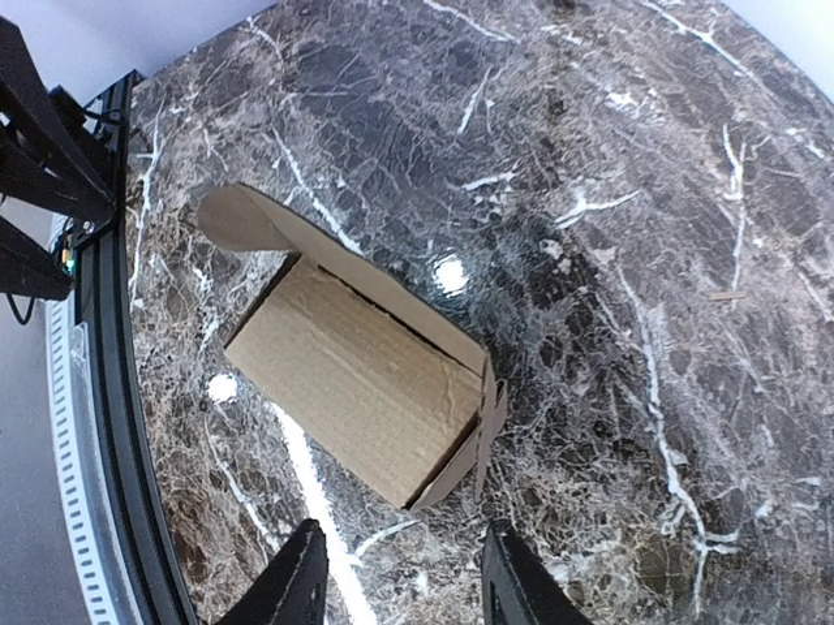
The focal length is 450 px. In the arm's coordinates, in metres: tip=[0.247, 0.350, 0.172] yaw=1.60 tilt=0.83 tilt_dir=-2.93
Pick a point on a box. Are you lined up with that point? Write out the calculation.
Box: pixel (388, 384)
Where the gripper would land, going straight down: (463, 500)
Offset right in the picture ≈ -0.019 m
Offset up in the picture ≈ 0.051 m
Picture right, in the arm's axes = (cos(yaw), sin(yaw)) = (cos(1.60), sin(1.60)) = (-0.029, 1.000)
Picture up, in the arm's axes = (-sin(yaw), cos(yaw)) = (-1.000, -0.029)
Move = offset right * picture right + offset up * picture up = -0.019 * (-0.029, 1.000) + 0.051 * (-1.000, -0.029) = (-0.050, -0.020) m
New position = tip + move = (0.247, 0.350) + (-0.050, -0.020) = (0.197, 0.330) m
Length of the move = sqrt((-0.050)^2 + (-0.020)^2) = 0.054 m
Lined up (within 0.02 m)? 0.054 >= 0.02, so no
